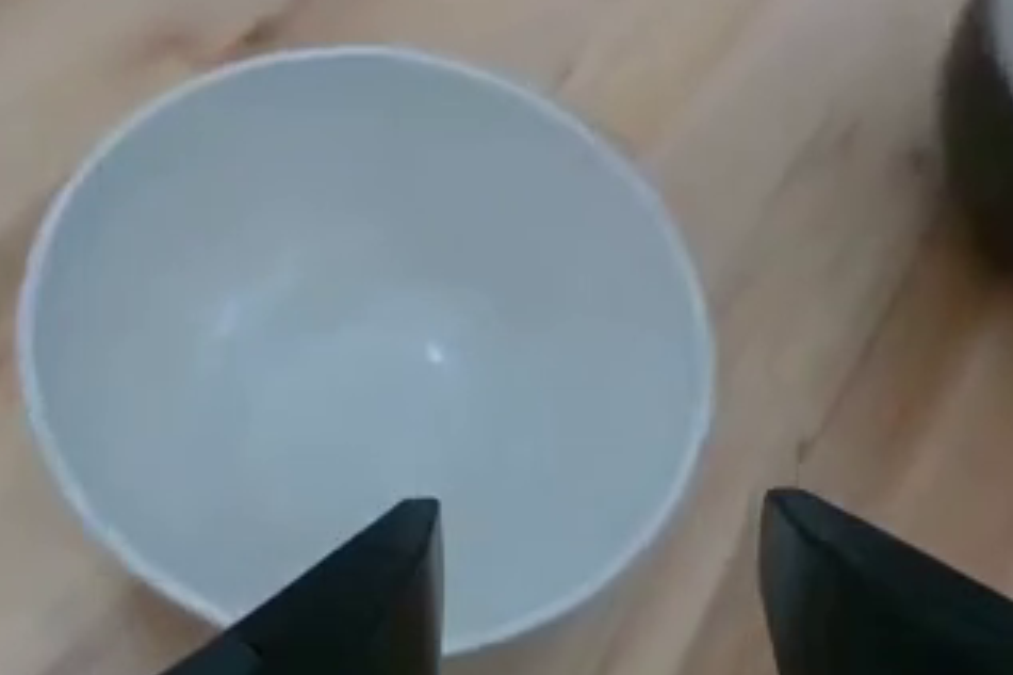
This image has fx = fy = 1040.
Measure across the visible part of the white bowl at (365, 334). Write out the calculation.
Real span ≈ 15.0 cm
Edges: (20, 300), (711, 388)
Span in the image = √((711 − 20)² + (388 − 300)²) = 697 px
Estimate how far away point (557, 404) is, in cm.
27.6
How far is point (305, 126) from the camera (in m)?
0.268
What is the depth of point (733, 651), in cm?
28.5
